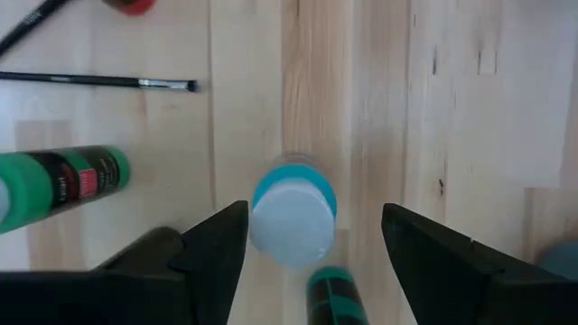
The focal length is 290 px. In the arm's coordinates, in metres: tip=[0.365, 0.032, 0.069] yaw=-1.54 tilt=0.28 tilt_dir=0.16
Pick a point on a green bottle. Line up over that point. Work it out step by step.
Green bottle: at (57, 179)
Where the gripper would land: (317, 213)
Gap right in the image ≈ -0.121 m
Gap up in the image ≈ 0.009 m
Image right, in the arm's axes = (cos(yaw), sin(yaw)) = (cos(-1.54), sin(-1.54)) = (0.031, -1.000)
Image up, in the arm's axes = (-sin(yaw), cos(yaw)) = (1.000, 0.031)
Move = gap right · image right + gap up · image up = -0.121 · (0.031, -1.000) + 0.009 · (1.000, 0.031) = (0.005, 0.121) m
New position = tip + move = (0.365, 0.032) + (0.005, 0.121) = (0.370, 0.153) m
Length of the move = √(0.005² + 0.121²) = 0.121 m
Lined up before the move (within 0.02 m)? 0.121 ≥ 0.02, so no
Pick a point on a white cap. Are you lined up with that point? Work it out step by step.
White cap: at (292, 219)
Where the gripper would land: (317, 213)
Gap right in the image ≈ -0.009 m
Gap up in the image ≈ 0.004 m
Image right, in the arm's axes = (cos(yaw), sin(yaw)) = (cos(-1.54), sin(-1.54)) = (0.031, -1.000)
Image up, in the arm's axes = (-sin(yaw), cos(yaw)) = (1.000, 0.031)
Move = gap right · image right + gap up · image up = -0.009 · (0.031, -1.000) + 0.004 · (1.000, 0.031) = (0.004, 0.009) m
New position = tip + move = (0.365, 0.032) + (0.004, 0.009) = (0.369, 0.041) m
Length of the move = √(0.004² + 0.009²) = 0.010 m
Lined up (within 0.02 m)? 0.010 < 0.02, so yes
